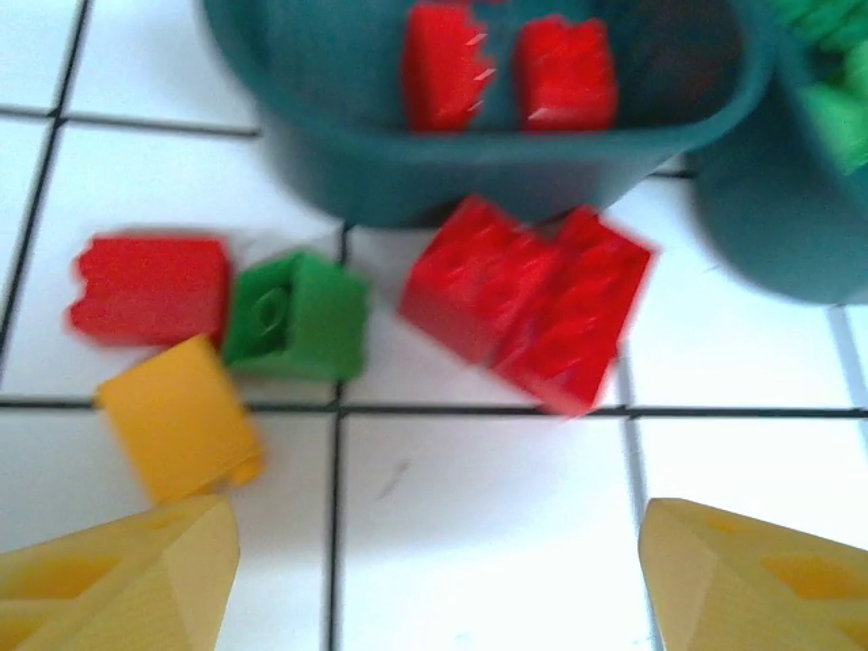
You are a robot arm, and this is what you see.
<question>Sweeping across the image from its left edge, which of the red lego near [155, 290] or the flatter green brick near [300, 311] would the gripper draw level with first?</question>
<answer>the red lego</answer>
<question>Mirror this picture across its horizontal midline: is the flatter green brick near [300, 311] now right or left of centre?</question>
<answer>left</answer>
<question>Supposing the image were spun a quarter turn twice, would the tile near [490, 539] lie to the right or left of the red lego near [155, 290]?</question>
<answer>left</answer>
